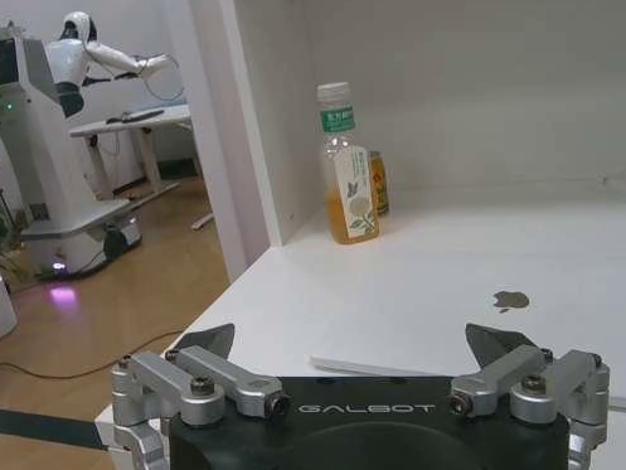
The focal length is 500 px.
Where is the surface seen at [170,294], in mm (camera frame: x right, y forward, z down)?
(-690, 2435, 287)

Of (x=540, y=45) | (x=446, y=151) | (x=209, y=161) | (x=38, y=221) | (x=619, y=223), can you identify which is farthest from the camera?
(x=38, y=221)

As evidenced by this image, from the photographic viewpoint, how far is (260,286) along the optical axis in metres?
0.579

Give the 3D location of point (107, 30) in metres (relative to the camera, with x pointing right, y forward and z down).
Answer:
(-1.829, 4.386, -1.820)

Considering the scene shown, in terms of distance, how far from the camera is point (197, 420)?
13.1 cm

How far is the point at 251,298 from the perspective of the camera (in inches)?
21.85

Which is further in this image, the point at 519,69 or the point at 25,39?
the point at 25,39

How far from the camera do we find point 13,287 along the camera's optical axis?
2835 millimetres

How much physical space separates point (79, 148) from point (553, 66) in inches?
151.74

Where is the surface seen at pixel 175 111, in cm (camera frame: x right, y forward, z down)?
(-97.7, 352.9, -88.1)

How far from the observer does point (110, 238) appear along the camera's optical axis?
9.706 ft

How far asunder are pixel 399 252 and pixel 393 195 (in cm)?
23.5

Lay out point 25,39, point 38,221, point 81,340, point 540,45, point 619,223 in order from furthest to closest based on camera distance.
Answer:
point 38,221 → point 25,39 → point 81,340 → point 540,45 → point 619,223

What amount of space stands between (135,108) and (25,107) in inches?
75.33

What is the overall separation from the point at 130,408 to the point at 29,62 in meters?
2.864

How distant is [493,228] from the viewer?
62.6 centimetres

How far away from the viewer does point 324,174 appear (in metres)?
0.636

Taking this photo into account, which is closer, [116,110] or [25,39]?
[25,39]

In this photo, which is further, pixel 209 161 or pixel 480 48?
pixel 209 161

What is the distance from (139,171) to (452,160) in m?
4.331

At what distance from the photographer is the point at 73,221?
276.2cm

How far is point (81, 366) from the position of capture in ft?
6.415

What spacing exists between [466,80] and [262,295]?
45.9cm
